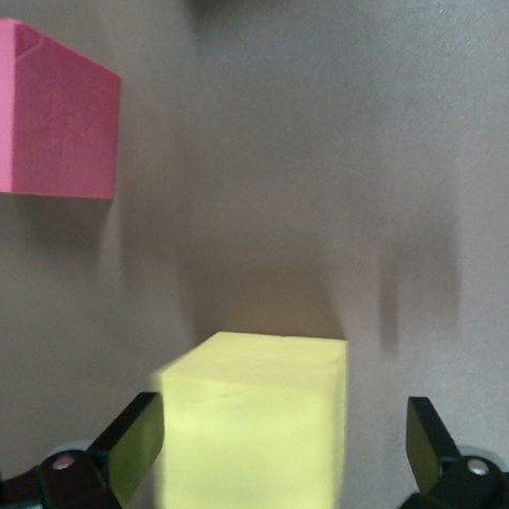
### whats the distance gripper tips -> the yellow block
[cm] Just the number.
3.4

